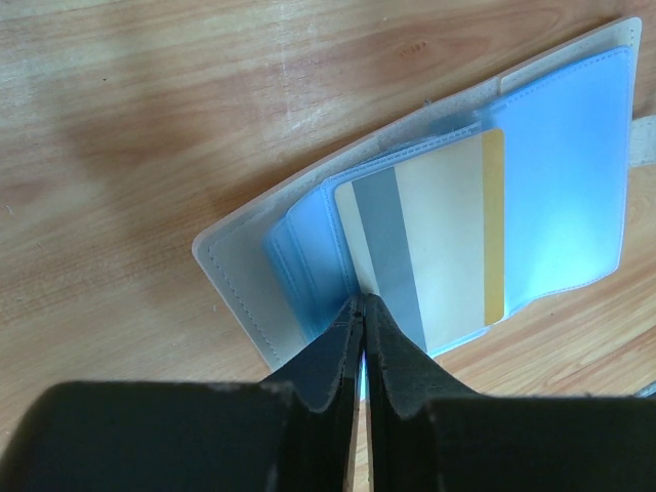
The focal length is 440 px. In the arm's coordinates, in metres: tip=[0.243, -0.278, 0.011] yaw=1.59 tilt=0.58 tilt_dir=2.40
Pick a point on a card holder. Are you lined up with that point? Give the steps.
Card holder: at (561, 118)
Where the gripper would land: (353, 292)
Error right in the image ≈ 0.069 m
Error up in the image ≈ 0.058 m
Image right, in the arm's axes = (cos(yaw), sin(yaw)) = (cos(1.59), sin(1.59)) = (-0.019, 1.000)
Image up, in the arm's axes = (-sin(yaw), cos(yaw)) = (-1.000, -0.019)
Move = error right * image right + error up * image up = 0.069 * (-0.019, 1.000) + 0.058 * (-1.000, -0.019) = (-0.059, 0.068) m
New position = tip + move = (0.243, -0.278) + (-0.059, 0.068) = (0.184, -0.210) m
Length of the move = sqrt((-0.059)^2 + 0.068^2) = 0.090 m
Lined up (within 0.02 m)? 0.090 >= 0.02, so no
